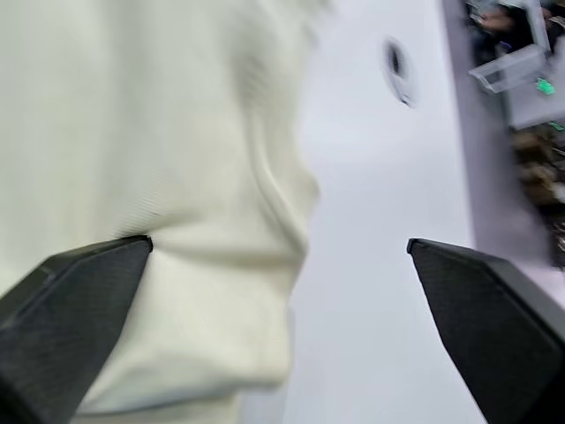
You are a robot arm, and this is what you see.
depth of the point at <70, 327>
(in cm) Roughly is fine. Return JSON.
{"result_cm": 6}
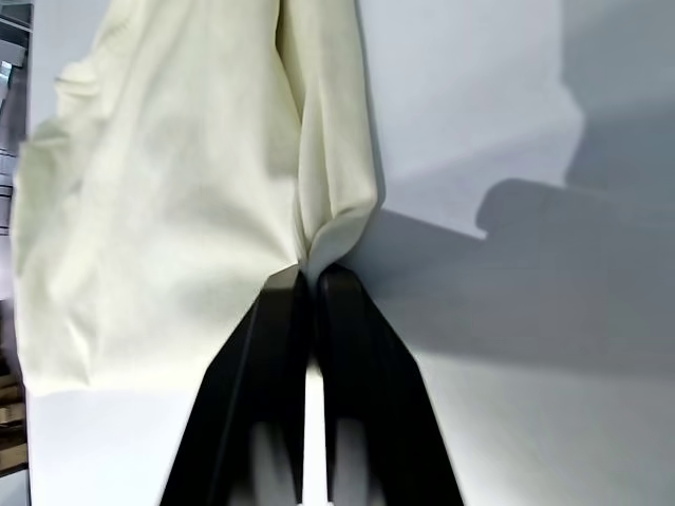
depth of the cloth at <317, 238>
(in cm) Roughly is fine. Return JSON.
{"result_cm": 9}
